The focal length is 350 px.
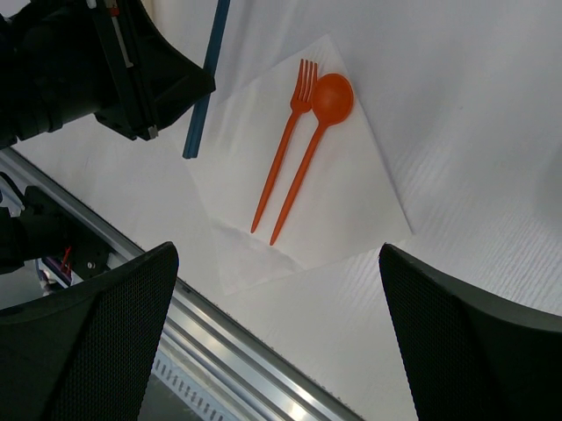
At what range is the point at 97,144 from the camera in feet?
1.537

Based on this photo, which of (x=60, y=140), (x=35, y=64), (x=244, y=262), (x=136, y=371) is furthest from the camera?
(x=60, y=140)

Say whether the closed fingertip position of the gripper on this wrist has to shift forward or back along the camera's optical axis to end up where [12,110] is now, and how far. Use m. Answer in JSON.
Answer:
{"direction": "forward", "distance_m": 0.026}

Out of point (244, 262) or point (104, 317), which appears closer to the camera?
point (104, 317)

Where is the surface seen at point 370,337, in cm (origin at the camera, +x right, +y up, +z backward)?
(8.3, -12.0, -32.4)

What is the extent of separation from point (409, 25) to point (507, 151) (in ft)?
0.428

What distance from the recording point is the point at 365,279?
321 millimetres

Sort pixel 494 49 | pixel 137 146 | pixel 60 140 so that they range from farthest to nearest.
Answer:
pixel 60 140 > pixel 137 146 > pixel 494 49

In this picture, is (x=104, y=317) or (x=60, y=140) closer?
(x=104, y=317)

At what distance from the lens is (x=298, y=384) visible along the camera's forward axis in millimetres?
363

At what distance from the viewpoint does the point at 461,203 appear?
0.281m

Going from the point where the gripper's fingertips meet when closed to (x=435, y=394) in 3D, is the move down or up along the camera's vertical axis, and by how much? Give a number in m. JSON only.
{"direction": "down", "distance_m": 0.034}

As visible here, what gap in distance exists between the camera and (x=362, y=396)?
33.2 cm

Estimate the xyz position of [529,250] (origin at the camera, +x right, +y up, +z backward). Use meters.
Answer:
(0.191, -0.031, -0.263)

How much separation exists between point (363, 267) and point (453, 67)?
0.609 ft

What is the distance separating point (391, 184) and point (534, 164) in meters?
0.106

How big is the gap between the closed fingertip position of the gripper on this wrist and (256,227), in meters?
0.219

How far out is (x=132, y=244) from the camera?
45.8 centimetres

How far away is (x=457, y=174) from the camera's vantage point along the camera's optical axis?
0.280m

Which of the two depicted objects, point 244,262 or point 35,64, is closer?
point 35,64

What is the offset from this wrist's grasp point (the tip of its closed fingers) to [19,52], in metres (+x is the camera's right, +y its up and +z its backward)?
(-0.132, 0.099, -0.026)

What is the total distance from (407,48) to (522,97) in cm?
9.8

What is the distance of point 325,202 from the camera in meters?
0.330

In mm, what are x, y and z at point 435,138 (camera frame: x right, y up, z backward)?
(128, 60, -286)

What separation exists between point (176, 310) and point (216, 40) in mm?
312

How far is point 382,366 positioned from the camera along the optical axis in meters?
0.322

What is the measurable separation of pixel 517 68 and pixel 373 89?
107 millimetres
